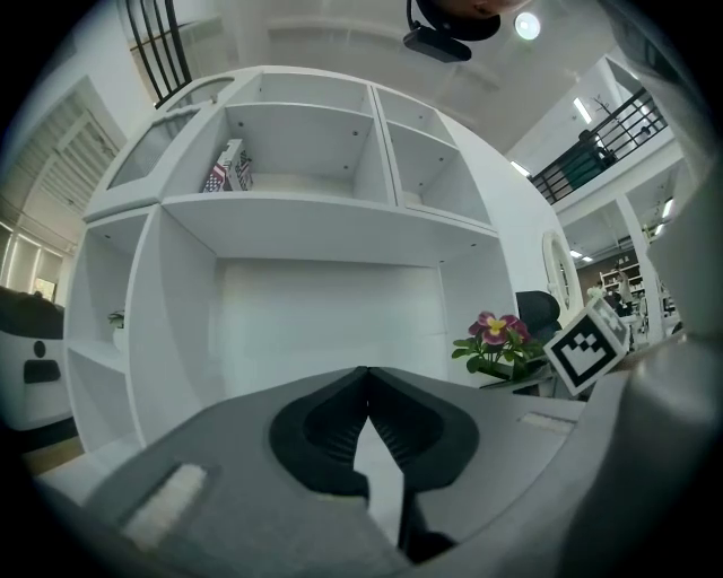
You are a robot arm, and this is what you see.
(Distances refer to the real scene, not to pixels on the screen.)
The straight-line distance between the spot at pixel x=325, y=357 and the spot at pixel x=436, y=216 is 0.44 m.
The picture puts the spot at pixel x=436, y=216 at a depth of 0.30 m.
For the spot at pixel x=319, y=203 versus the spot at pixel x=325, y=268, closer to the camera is the spot at pixel x=319, y=203.
